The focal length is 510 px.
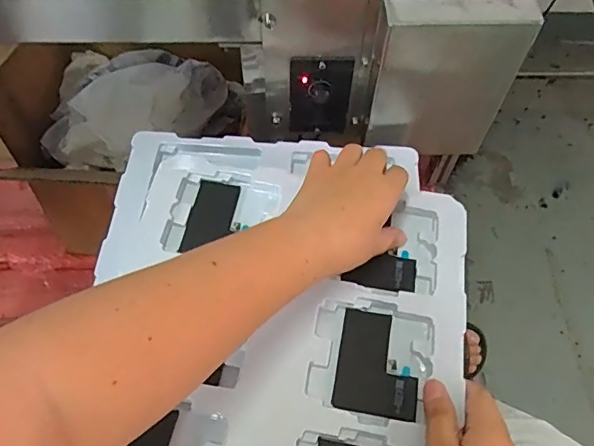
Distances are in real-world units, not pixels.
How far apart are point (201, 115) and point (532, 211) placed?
80.1cm

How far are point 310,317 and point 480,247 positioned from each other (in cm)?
86.6

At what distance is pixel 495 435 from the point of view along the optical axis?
325 millimetres

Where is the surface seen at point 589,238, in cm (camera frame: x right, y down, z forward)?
(67.3, 3.5, 117.0)

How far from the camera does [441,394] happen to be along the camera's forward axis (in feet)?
1.167

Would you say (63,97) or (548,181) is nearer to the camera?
(63,97)

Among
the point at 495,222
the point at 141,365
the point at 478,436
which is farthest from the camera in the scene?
the point at 495,222

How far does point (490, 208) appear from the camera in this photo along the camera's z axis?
1.211 metres

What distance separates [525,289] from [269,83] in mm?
858

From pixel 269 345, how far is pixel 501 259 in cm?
90.2

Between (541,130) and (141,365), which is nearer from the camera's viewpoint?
(141,365)

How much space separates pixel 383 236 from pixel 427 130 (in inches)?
6.22

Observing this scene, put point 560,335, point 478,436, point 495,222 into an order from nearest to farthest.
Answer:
point 478,436 < point 560,335 < point 495,222

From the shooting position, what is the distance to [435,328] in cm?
39.6

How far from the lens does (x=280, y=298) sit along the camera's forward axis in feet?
1.007

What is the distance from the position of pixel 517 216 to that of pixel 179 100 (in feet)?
2.674

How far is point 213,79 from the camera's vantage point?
893mm

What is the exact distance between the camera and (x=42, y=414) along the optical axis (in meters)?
0.193

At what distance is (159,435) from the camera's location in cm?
35.7

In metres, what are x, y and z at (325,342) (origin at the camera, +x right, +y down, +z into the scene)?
(0.022, 0.093, 0.393)

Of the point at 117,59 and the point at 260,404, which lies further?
the point at 117,59

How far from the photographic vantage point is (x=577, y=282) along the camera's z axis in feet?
3.669

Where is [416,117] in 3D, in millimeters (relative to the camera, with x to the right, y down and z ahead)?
(117, -103, 497)
